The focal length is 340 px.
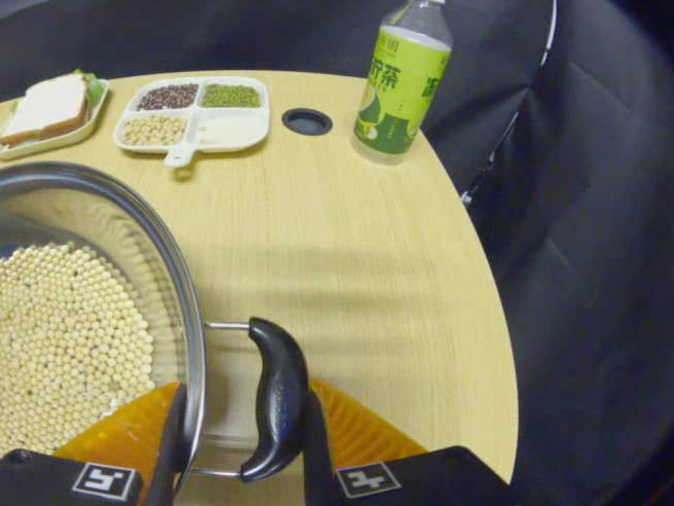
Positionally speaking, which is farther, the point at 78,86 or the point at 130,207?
the point at 78,86

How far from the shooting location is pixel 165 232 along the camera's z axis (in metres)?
0.13

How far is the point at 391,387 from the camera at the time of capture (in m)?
0.21

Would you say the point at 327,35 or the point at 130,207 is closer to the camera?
the point at 130,207

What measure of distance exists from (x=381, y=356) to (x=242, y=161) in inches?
8.91

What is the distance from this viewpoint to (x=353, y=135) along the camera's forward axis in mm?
329

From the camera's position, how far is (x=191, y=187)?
26.2cm

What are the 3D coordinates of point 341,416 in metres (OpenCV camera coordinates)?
(0.006, 0.068, 0.111)

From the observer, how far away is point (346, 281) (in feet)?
0.80

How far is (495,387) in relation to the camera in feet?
0.74

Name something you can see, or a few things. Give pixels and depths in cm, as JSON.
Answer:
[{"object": "beans", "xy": [46, 342], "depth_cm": 14.1}]

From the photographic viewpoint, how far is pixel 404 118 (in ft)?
0.92

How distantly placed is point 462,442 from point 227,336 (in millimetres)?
195

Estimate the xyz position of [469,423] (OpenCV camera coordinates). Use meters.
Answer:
(0.110, 0.136, 0.203)

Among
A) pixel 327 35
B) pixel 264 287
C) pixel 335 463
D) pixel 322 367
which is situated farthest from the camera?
pixel 327 35

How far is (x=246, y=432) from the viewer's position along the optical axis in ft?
0.55

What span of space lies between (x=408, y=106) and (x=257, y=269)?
0.679ft

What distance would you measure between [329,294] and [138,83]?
0.42 meters
